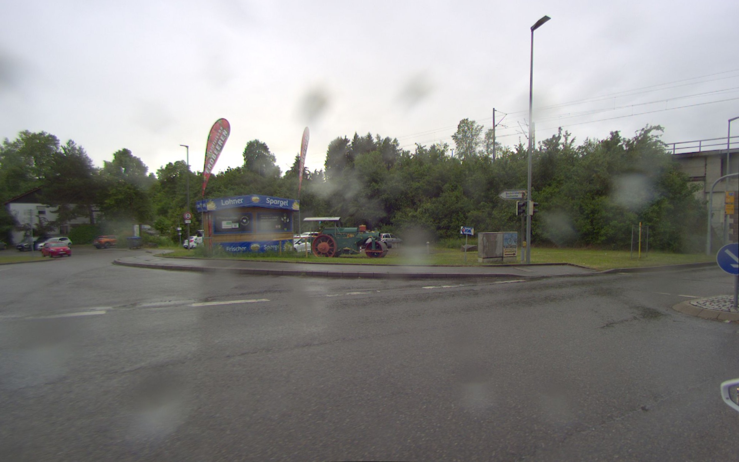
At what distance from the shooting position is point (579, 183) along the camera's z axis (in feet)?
108

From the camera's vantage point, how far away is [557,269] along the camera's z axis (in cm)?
1512

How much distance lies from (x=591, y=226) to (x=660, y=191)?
6.16 metres

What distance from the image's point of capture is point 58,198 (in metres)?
53.6

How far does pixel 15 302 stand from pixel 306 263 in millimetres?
7848

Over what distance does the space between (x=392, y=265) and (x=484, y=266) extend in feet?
12.4

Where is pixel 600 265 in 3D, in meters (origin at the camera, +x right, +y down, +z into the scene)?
(9.82, 1.29, 16.32)

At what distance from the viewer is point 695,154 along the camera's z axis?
36.1m

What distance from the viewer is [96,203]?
2173 inches

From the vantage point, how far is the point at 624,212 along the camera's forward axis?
93.9 ft

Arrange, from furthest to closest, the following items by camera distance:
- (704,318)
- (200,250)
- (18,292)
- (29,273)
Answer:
(200,250)
(29,273)
(18,292)
(704,318)

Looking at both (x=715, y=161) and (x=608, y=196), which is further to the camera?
(x=715, y=161)

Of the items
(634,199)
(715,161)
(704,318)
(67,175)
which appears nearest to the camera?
(704,318)

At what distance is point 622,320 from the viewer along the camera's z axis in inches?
259

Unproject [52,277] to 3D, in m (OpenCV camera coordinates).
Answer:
(-9.00, 1.19, 10.65)

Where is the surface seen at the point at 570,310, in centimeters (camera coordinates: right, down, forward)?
(382, 142, 729)

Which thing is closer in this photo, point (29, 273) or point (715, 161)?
point (29, 273)

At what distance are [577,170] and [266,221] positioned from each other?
30.1m

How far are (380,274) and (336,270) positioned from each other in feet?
4.71

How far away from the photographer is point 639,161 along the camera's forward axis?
1196 inches

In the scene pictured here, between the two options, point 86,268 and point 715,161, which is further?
point 715,161

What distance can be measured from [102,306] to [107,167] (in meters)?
59.0

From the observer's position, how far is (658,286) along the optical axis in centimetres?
802
